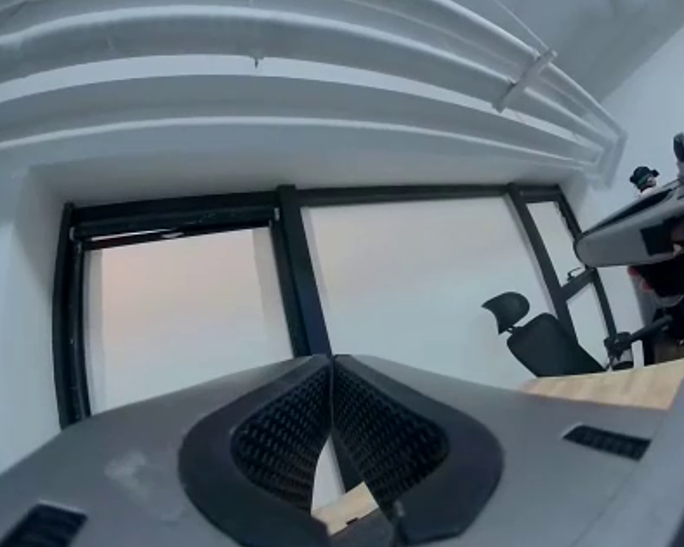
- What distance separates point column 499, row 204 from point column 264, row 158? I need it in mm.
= 1547
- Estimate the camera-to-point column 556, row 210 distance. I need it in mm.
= 1876
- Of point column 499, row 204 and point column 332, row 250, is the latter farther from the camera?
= No.
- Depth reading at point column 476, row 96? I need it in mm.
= 997
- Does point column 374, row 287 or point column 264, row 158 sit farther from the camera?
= point column 374, row 287
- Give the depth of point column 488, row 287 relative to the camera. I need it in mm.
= 1323
